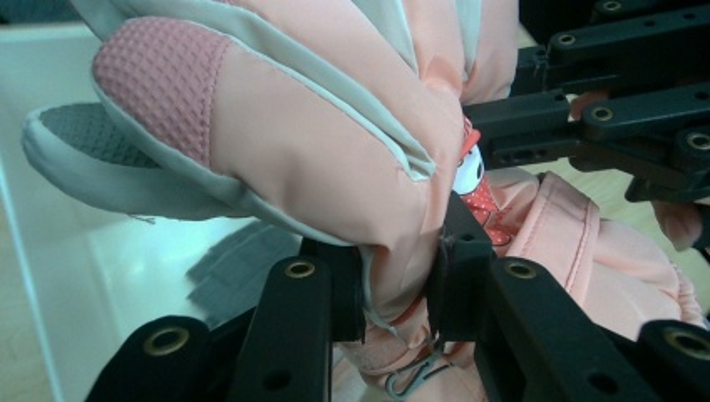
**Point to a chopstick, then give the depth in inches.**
can't see any chopstick

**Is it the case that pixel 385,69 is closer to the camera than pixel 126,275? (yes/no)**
yes

